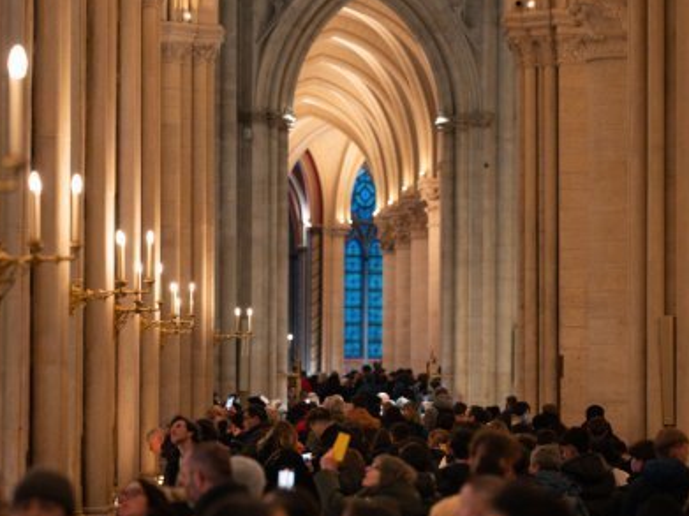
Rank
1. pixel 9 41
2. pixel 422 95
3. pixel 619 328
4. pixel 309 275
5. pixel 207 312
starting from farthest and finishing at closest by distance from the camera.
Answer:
pixel 309 275, pixel 422 95, pixel 207 312, pixel 619 328, pixel 9 41

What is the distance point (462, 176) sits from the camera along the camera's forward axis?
49622 mm

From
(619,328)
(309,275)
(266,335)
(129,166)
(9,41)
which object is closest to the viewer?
(9,41)

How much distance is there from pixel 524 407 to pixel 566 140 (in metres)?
6.93

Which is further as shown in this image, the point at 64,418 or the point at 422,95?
the point at 422,95

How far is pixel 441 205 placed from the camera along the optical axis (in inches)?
1983

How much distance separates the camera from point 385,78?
6020 cm

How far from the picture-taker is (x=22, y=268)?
47.8ft

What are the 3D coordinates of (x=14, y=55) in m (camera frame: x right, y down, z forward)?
(-1.66, -1.02, 9.92)

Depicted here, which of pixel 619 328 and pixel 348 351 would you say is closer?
pixel 619 328

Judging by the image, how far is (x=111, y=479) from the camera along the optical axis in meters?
20.2

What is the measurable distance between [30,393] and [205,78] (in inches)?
769

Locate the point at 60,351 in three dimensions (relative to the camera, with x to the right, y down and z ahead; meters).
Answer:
(-2.37, 0.78, 16.44)

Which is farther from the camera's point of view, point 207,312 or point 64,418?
point 207,312

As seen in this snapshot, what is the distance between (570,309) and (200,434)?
55.4 feet

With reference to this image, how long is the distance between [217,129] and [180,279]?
13915 mm

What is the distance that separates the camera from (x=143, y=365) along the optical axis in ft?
82.7

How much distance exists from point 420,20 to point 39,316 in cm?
3286

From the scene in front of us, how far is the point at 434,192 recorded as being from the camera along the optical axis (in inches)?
2197

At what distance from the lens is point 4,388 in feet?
48.6

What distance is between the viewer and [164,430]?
1795 centimetres

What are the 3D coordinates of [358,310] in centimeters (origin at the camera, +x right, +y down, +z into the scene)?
(56, 211, 7891)

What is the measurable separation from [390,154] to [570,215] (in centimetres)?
3424
